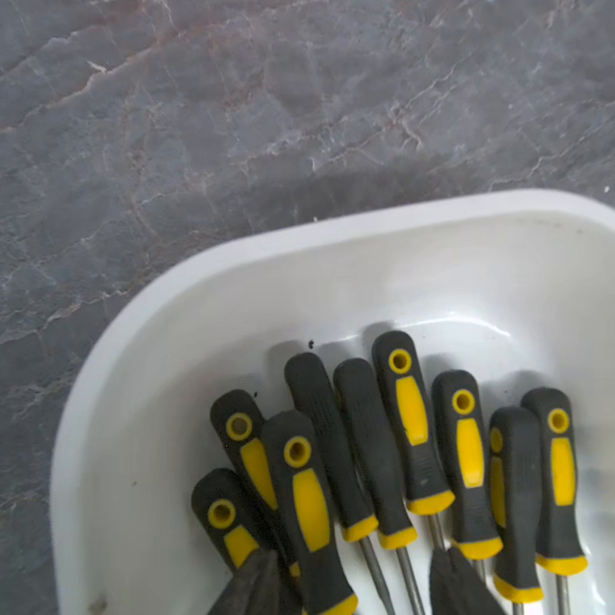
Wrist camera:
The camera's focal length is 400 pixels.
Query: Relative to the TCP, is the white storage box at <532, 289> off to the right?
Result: Yep
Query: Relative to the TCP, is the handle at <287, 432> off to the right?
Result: Nope
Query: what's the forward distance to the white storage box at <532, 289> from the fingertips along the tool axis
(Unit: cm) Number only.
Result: 7.1
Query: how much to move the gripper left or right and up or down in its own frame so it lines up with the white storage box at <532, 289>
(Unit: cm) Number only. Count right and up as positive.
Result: (6.4, 3.9)
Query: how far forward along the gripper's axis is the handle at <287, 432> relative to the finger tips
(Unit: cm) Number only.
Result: 3.4
